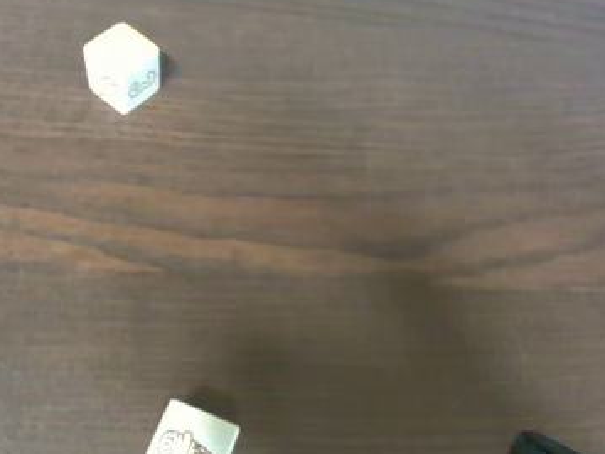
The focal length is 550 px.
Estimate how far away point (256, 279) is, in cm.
27.5
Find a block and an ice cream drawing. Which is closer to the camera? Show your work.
Block: pixel (122, 54), depth ≈ 28.9 cm
Ice cream drawing: pixel (181, 449), depth ≈ 20.7 cm
Depths: 20.7 < 28.9
Closer to the camera: ice cream drawing
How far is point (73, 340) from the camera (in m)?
0.252
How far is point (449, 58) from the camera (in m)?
0.357
